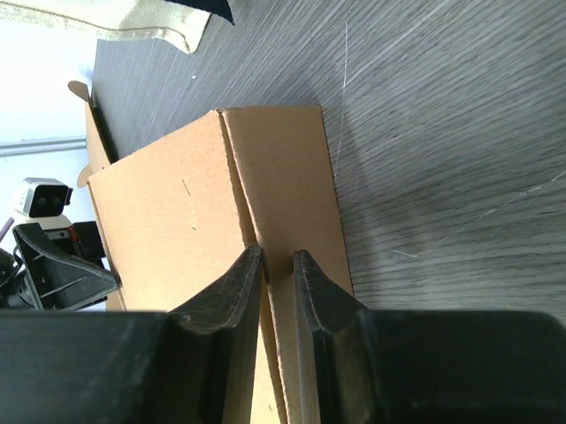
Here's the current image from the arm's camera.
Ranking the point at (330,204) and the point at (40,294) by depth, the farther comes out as the point at (40,294).
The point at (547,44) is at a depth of 10.2 centimetres.
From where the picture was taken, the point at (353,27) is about 15.6 centimetres away.
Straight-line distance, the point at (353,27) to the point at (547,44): 7.9 centimetres.
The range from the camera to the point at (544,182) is 11.0 centimetres.
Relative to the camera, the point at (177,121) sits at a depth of 34.7 centimetres.
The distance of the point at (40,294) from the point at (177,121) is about 21.7 centimetres.
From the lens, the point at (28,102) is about 70.4 centimetres away.
